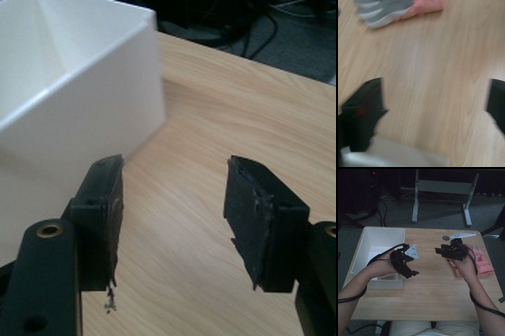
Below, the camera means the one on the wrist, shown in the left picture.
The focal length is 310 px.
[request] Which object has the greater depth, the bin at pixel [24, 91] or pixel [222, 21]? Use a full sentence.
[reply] Between the bin at pixel [24, 91] and pixel [222, 21], the more distant from the lens is pixel [222, 21].
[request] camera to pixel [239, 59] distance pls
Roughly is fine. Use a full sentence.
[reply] From the lens, pixel [239, 59] is about 478 millimetres away.
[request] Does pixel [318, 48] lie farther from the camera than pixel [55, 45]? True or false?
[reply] true
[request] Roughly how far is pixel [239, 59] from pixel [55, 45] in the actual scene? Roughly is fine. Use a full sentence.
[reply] The distance of pixel [239, 59] from pixel [55, 45] is about 282 millimetres.
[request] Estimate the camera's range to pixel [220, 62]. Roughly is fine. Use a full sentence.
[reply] Measured from the camera, pixel [220, 62] is 480 millimetres away.
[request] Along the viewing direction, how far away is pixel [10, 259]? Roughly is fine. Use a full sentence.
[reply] The range from the camera to pixel [10, 259] is 288 millimetres.
